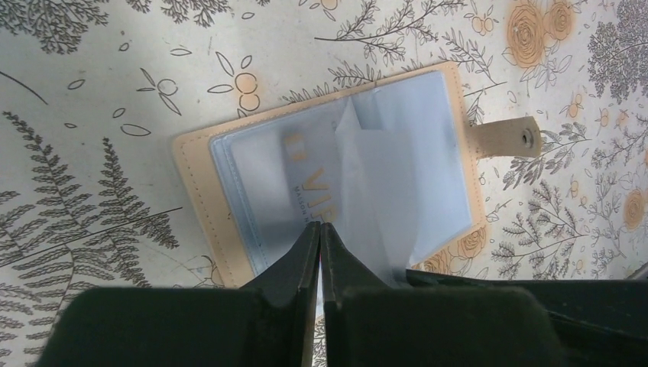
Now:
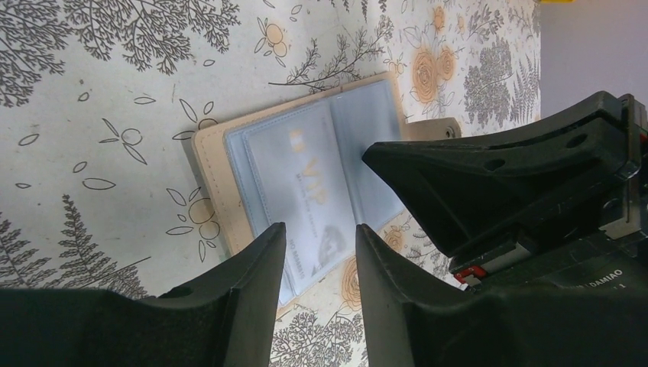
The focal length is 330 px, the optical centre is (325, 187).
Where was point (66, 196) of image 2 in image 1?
[106, 139]
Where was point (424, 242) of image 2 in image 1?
[520, 240]
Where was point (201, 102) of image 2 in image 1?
[238, 55]
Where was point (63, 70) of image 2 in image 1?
[106, 22]
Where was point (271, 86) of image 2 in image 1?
[318, 41]
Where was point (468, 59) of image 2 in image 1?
[597, 13]
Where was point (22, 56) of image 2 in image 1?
[73, 8]
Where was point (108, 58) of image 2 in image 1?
[147, 10]
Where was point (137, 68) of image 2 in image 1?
[175, 20]
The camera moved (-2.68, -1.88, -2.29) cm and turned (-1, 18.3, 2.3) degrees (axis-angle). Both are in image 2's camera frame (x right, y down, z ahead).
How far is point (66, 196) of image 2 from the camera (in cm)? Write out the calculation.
Same point in image 1: (106, 139)
Lens distortion: small
With the camera's turn undone = (106, 139) rotated by (1, -18.3, -2.3) degrees = (-100, 130)
Parallax in x = -100 − 66 = -166 px
Pixels from centre = -100 − 325 = -425 px
Depth = (focal length × move right − pixels from centre × move ahead) ÷ parallax = (330 × (-2.68) − (-425) × (-2.29)) ÷ (-166) = (-884.4 − 973.25) ÷ (-166) = -1857.65 ÷ (-166) = 11.2 cm
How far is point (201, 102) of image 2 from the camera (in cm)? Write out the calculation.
Same point in image 1: (238, 55)
Lens distortion: small
With the camera's turn undone = (238, 55) rotated by (1, -18.3, -2.3) degrees = (102, 33)
Parallax in x = 102 − 201 = -99 px
Pixels from centre = 102 − 325 = -223 px
Depth = (focal length × move right − pixels from centre × move ahead) ÷ parallax = (330 × (-2.68) − (-223) × (-2.29)) ÷ (-99) = (-884.4 − 510.67) ÷ (-99) = -1395.07 ÷ (-99) = 14.1 cm
